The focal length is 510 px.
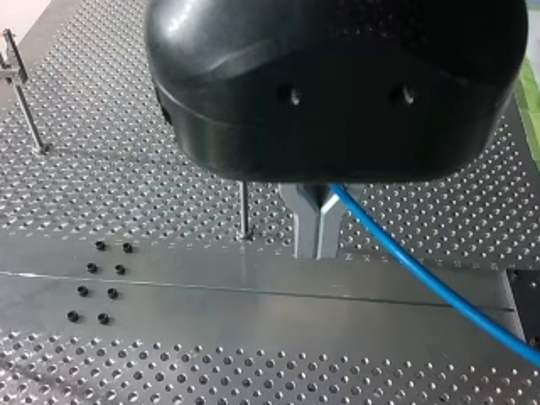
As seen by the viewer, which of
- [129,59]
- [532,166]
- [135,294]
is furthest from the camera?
[129,59]

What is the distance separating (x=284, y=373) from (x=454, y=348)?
6.65 inches

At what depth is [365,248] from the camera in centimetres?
58.0

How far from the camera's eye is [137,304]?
20.66 inches

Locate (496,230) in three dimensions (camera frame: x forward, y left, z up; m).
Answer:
(0.604, -0.268, -0.033)

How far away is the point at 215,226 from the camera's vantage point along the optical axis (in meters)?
0.599

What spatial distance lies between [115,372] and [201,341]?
0.083 m

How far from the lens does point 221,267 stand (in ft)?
1.835

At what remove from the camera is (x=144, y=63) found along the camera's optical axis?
2.730ft

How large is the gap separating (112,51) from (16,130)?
0.226 meters

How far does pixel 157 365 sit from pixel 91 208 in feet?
0.742

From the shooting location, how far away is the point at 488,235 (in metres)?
0.598

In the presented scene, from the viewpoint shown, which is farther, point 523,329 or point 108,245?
point 108,245

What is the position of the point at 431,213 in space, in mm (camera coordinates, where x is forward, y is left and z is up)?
(620, -195, -13)

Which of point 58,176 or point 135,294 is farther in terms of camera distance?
point 58,176

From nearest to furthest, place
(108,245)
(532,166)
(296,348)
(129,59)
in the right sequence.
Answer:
(296,348) < (108,245) < (532,166) < (129,59)

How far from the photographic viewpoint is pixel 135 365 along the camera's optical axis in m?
0.479

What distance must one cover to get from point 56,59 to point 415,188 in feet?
1.956

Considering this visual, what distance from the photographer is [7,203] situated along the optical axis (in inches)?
24.34

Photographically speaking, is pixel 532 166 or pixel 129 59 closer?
pixel 532 166

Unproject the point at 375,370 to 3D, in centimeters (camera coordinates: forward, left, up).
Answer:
(48.2, -10.0, -15.9)

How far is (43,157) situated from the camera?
67.4 cm

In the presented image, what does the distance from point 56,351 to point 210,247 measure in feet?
0.610
